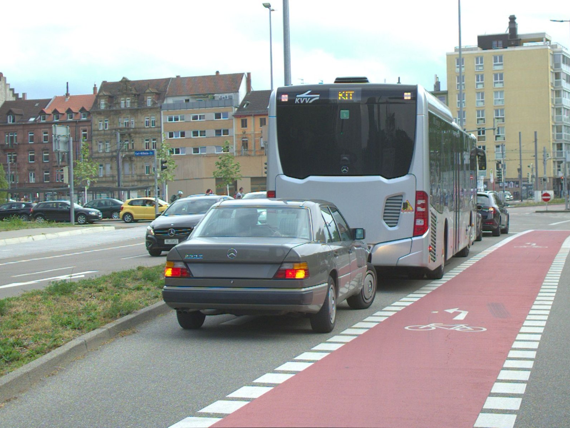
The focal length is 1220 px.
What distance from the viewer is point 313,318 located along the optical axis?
13.1 meters

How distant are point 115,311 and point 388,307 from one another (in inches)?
162

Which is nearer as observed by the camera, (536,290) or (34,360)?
(34,360)

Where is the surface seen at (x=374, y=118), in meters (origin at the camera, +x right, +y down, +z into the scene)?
(1.35, -1.43, 18.41)

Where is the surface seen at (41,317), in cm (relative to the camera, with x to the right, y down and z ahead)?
(-276, 116, 1384)

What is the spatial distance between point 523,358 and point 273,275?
259cm

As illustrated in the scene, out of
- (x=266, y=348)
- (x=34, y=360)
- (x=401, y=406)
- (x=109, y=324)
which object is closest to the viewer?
(x=401, y=406)

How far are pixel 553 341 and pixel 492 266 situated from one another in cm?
1244

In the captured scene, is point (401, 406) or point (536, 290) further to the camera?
point (536, 290)

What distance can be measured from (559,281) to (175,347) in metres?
10.6

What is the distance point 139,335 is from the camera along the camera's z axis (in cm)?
1288

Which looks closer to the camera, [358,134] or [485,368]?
[485,368]

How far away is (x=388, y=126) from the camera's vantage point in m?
18.3

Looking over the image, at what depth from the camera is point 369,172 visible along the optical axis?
1851 cm

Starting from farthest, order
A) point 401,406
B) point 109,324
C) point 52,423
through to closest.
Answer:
point 109,324 > point 401,406 > point 52,423

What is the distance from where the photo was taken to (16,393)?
8782 millimetres

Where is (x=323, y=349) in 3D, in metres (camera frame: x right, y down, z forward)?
(0.38, 1.31, 11.91)

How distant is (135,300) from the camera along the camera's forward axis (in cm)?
1615

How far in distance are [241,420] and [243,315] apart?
4.30 m

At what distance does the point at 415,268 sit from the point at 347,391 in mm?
10424

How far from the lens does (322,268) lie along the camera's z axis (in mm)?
12398

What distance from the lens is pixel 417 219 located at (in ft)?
60.1

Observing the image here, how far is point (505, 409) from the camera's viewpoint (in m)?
8.66
